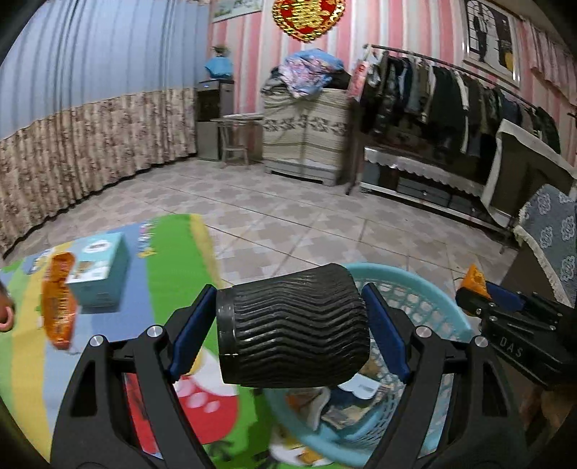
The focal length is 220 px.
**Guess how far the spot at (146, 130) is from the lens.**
2.00 m

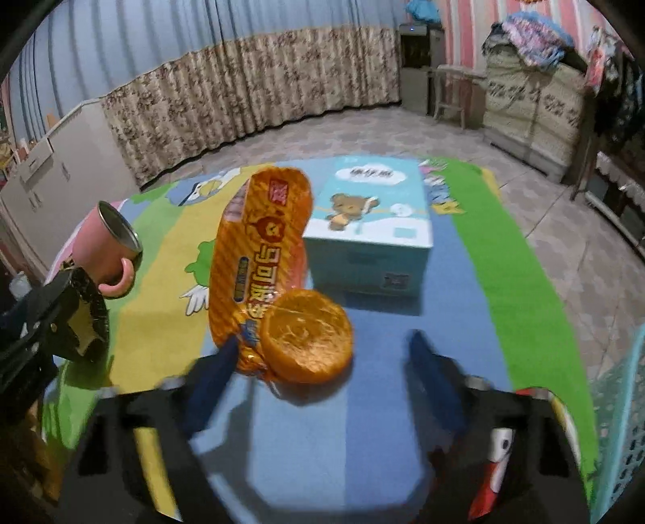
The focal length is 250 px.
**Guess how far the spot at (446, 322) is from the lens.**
0.14 m

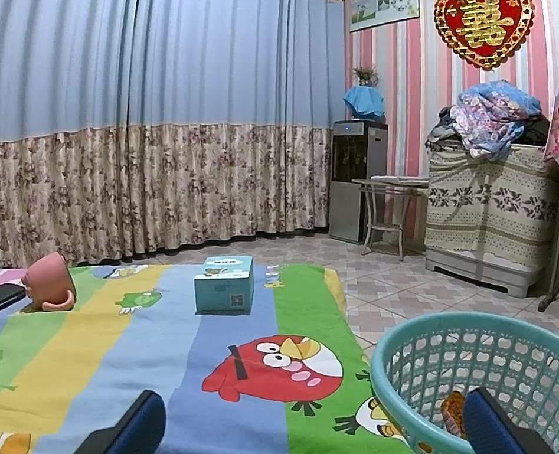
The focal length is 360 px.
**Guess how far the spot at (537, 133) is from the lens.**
1.72 m

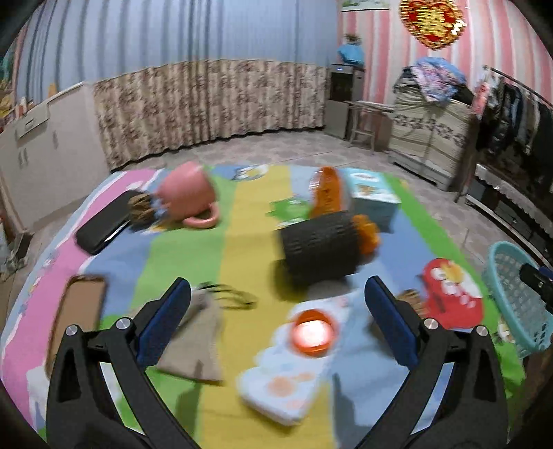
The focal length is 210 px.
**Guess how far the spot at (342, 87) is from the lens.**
2.27 m

